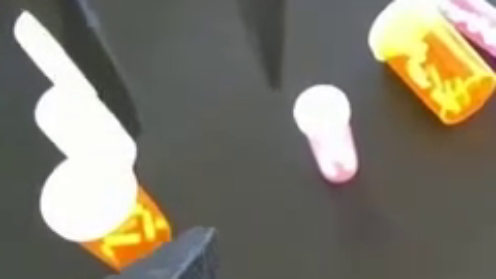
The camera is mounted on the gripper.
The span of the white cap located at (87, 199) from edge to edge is 5 centimeters.
